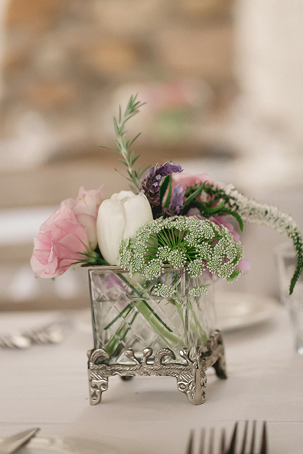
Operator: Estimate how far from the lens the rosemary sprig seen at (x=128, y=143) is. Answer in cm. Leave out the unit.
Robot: 64.4
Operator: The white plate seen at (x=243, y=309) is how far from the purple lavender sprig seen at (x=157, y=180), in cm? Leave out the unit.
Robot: 31.9
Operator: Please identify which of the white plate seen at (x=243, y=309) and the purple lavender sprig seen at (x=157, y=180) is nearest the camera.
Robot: purple lavender sprig
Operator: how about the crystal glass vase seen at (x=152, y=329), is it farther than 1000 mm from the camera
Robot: no
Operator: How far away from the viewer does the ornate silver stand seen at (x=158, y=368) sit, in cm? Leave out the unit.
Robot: 61.0
